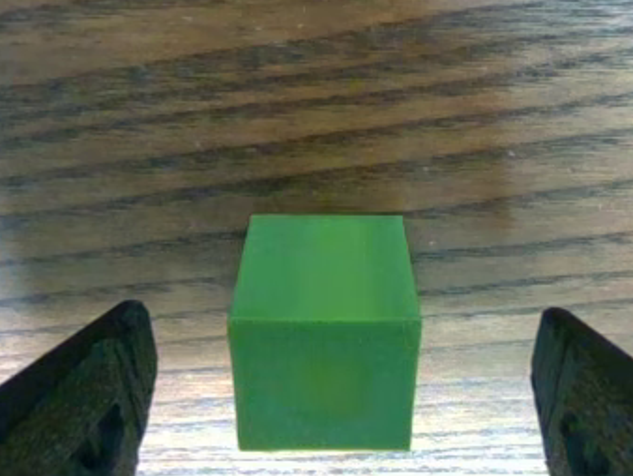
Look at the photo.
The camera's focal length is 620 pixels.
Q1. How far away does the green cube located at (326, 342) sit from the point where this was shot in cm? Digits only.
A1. 8.0

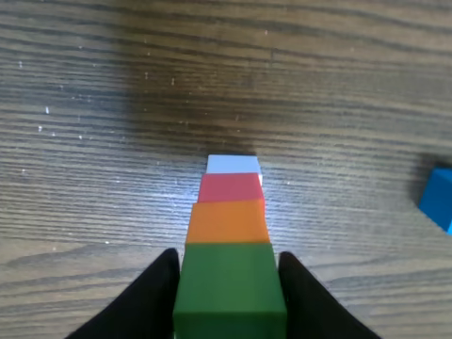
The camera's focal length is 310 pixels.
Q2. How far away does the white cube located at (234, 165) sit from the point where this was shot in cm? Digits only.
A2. 14.9

